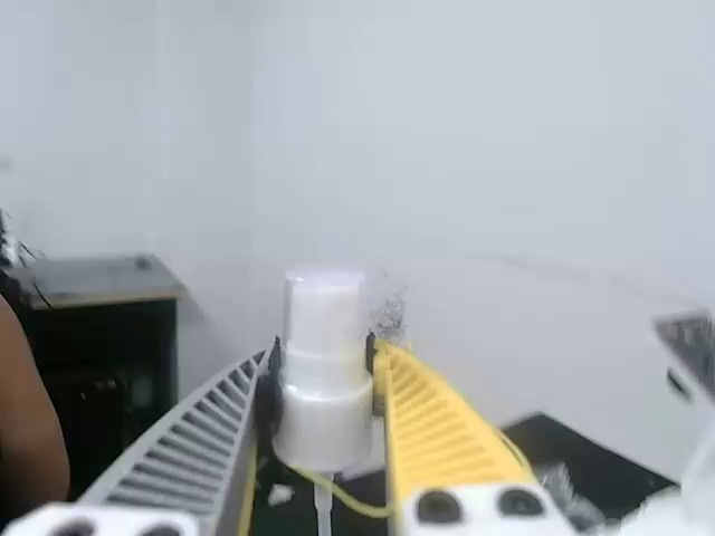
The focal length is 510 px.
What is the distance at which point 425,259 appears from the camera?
3.450 feet

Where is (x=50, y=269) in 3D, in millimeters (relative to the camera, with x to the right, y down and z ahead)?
(-1010, 25, 1753)

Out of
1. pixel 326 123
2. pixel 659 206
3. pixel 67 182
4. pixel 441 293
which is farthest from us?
pixel 67 182

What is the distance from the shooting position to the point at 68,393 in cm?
171.3

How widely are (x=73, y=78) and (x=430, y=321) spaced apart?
1414 mm

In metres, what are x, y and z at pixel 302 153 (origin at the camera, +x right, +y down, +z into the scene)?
(-0.123, -0.307, 1.437)

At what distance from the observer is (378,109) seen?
3.748ft

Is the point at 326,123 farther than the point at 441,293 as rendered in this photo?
Yes

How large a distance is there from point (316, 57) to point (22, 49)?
1.00 metres

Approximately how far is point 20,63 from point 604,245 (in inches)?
70.10

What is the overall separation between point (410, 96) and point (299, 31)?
0.52 m

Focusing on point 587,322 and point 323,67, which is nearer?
point 587,322

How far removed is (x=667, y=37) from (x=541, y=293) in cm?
39.0

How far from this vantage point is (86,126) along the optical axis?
5.548 ft

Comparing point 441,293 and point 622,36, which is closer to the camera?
point 622,36

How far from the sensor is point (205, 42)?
1669 millimetres

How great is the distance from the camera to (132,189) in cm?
174.1

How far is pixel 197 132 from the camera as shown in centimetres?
171.0

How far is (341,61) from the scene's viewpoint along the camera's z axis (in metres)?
1.25

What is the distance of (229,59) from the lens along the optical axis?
1.68m

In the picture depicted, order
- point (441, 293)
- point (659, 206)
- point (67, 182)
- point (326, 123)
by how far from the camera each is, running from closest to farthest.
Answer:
point (659, 206) → point (441, 293) → point (326, 123) → point (67, 182)

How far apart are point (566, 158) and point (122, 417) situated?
1645mm

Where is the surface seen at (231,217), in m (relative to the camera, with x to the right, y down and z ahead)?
(-0.393, -0.156, 1.758)
